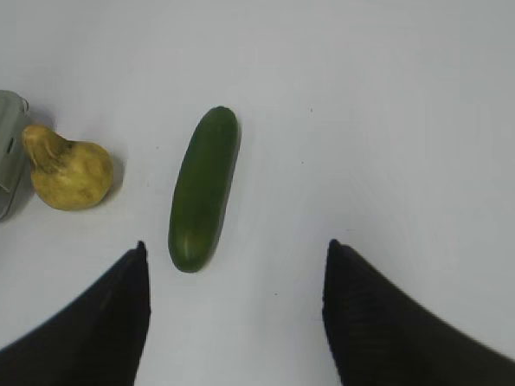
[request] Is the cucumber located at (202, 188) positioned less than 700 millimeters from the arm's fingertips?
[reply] yes
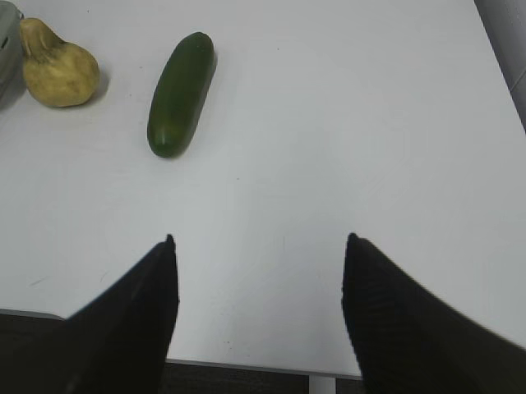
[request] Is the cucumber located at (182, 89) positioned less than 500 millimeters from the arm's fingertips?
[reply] yes
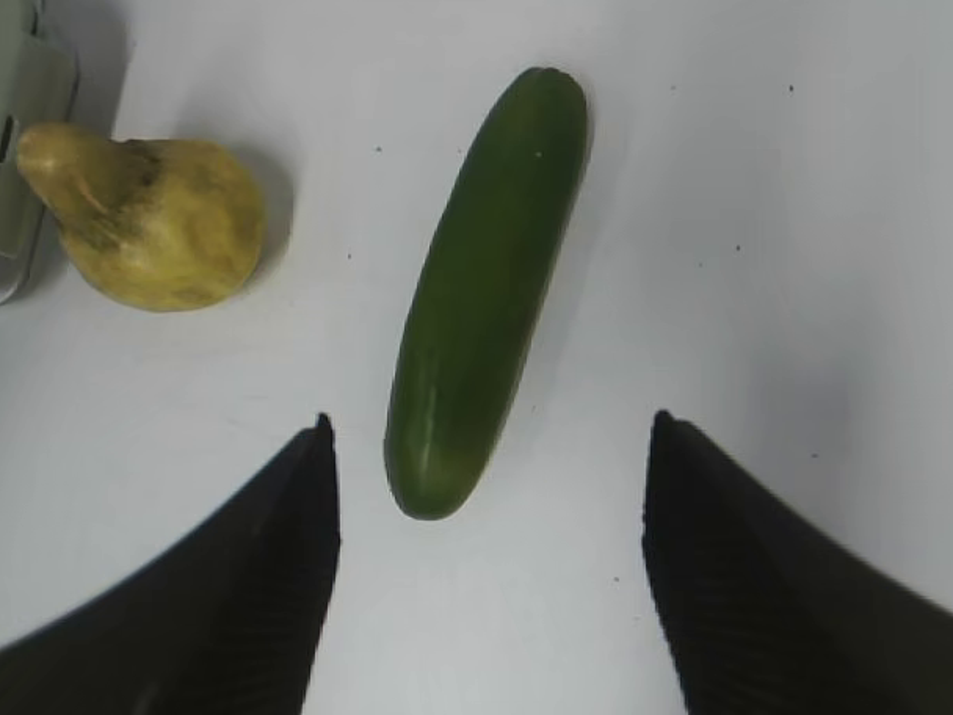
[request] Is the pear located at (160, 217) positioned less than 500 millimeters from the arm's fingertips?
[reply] yes
